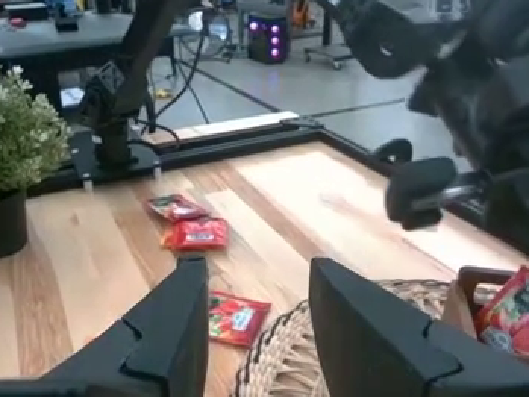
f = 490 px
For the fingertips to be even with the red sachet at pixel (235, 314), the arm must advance 12 in.
